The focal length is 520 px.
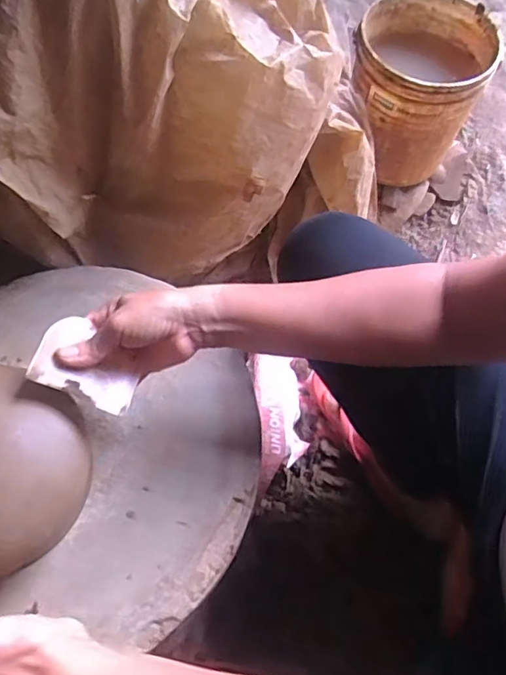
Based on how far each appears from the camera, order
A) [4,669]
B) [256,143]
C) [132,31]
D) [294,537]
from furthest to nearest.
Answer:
[294,537] → [256,143] → [132,31] → [4,669]

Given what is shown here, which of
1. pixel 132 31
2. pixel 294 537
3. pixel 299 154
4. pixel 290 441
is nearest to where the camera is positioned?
pixel 132 31

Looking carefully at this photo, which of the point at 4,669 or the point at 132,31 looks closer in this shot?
the point at 4,669

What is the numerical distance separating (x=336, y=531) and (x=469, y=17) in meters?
0.667

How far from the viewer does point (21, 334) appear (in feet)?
1.764

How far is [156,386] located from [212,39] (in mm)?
319

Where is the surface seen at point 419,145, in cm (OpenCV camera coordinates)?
(22.3, -25.7, 66.1)

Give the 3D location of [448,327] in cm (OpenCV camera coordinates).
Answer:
(14.1, -0.8, 36.8)

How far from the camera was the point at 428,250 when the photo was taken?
816mm

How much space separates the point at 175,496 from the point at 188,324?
0.162 metres

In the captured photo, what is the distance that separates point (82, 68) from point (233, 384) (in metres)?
0.304

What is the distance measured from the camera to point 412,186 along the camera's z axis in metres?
0.751

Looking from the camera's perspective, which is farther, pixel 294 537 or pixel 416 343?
pixel 294 537

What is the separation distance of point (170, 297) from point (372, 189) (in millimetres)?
345

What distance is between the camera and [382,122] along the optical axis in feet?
2.120

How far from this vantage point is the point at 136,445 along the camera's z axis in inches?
19.49

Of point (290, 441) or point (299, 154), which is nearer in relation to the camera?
point (299, 154)

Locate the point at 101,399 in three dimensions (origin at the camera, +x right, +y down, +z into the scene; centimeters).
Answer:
(-11.5, 4.5, 41.6)

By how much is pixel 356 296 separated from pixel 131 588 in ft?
0.962

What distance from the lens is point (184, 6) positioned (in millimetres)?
383

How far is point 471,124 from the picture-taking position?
81.7cm

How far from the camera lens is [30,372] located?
15.56 inches

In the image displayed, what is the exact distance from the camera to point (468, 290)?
1.147 ft
